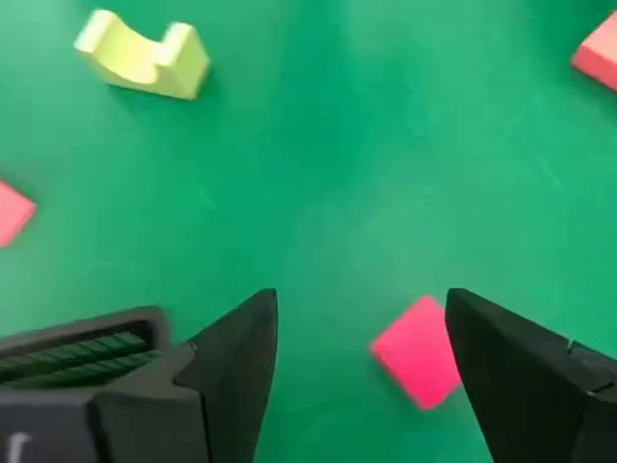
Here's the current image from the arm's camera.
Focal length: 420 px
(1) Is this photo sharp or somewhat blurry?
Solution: The photo is somewhat blurry, with soft edges on the objects.
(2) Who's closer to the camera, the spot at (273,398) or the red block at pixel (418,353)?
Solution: the red block at pixel (418,353)
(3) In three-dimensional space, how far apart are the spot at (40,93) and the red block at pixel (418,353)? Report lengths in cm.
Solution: 26.4cm
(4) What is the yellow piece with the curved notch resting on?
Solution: It is resting on a green surface.
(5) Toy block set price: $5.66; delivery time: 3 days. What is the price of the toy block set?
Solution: It is $5.66.
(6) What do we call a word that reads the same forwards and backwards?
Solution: A word that reads the same in both directions is called a palindrome.
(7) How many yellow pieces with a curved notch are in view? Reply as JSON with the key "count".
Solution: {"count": 1}
